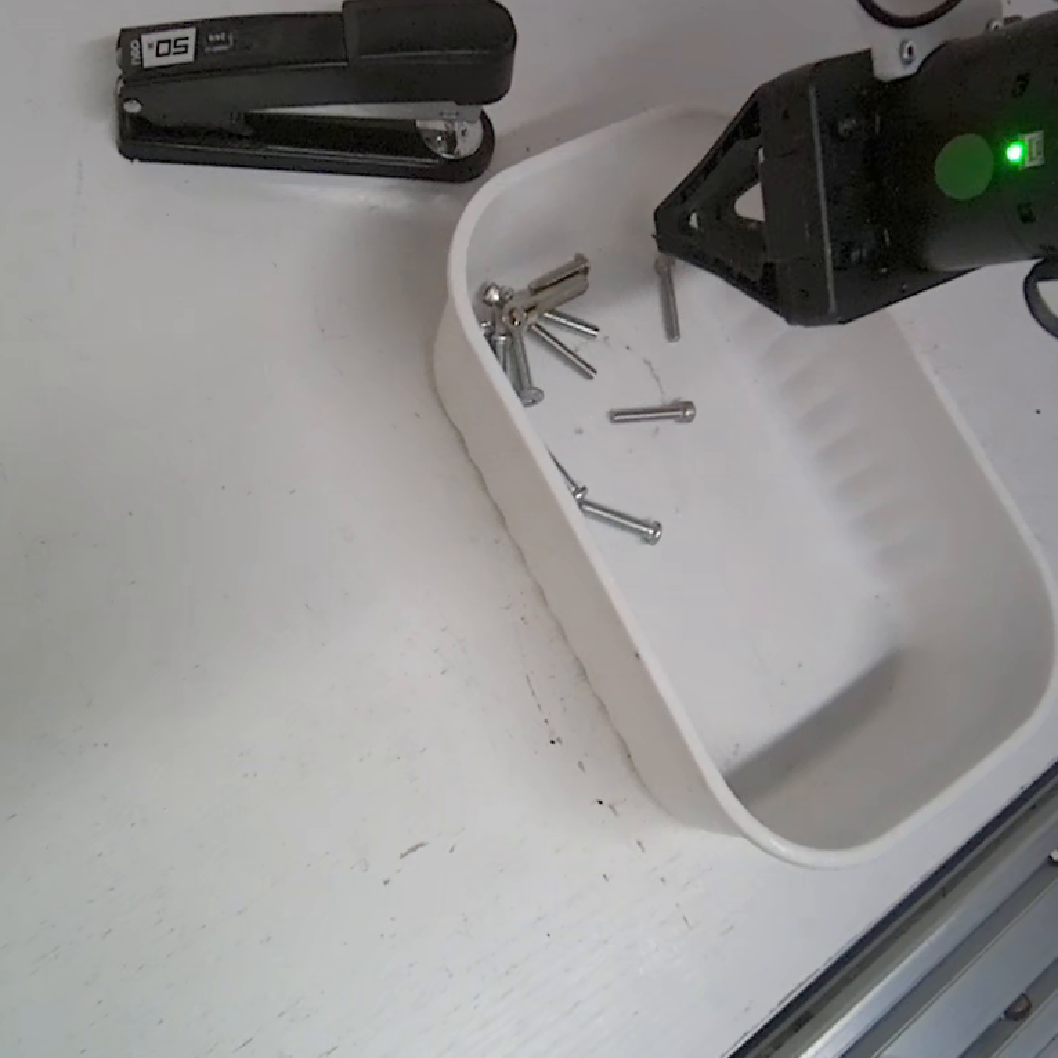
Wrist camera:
Operator: Please estimate the real-world length of the black stapler seen at <356, 91>, taking its longest visible dimension.
a. 55.2cm
b. 14.3cm
c. 28.1cm
Robot: b
